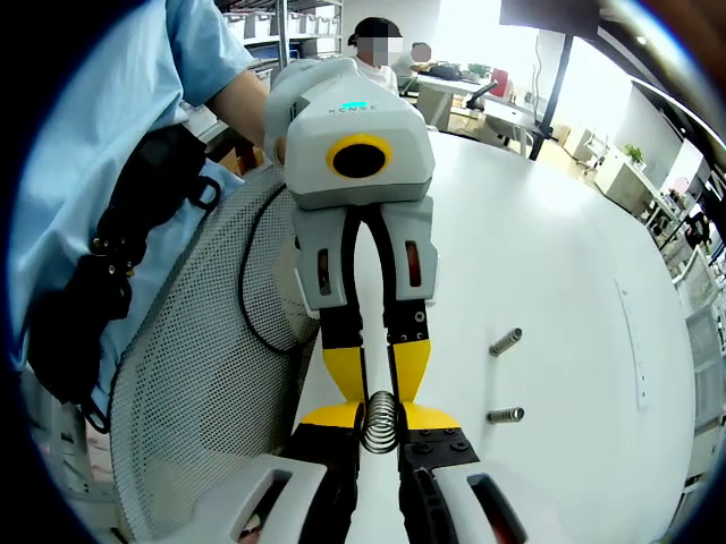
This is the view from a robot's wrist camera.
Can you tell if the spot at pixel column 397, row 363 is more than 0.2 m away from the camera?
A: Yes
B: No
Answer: B
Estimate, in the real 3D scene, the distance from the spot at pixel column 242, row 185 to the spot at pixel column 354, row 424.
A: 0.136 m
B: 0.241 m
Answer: B
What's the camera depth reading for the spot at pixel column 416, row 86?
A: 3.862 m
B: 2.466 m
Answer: B
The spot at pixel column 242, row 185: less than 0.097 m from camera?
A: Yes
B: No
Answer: B
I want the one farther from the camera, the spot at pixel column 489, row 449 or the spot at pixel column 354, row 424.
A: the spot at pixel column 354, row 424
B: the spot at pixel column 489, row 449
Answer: B
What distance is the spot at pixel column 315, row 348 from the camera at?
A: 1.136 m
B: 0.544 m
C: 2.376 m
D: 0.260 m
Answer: D
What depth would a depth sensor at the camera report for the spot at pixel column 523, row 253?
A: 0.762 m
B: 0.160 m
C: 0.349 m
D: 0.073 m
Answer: C
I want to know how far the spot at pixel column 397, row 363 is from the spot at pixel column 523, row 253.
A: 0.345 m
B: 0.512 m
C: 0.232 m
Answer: A
